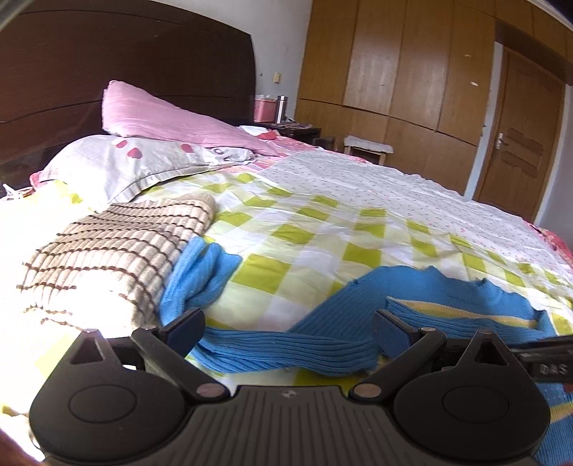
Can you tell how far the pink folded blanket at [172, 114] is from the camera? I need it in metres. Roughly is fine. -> around 0.72 m
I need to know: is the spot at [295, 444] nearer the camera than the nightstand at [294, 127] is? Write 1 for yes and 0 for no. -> 1
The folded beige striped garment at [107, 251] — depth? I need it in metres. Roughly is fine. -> around 0.22 m
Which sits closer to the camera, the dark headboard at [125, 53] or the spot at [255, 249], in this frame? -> the spot at [255, 249]
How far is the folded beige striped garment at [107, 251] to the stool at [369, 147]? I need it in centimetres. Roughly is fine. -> around 197 cm
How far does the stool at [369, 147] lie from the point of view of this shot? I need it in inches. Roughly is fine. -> around 73 in
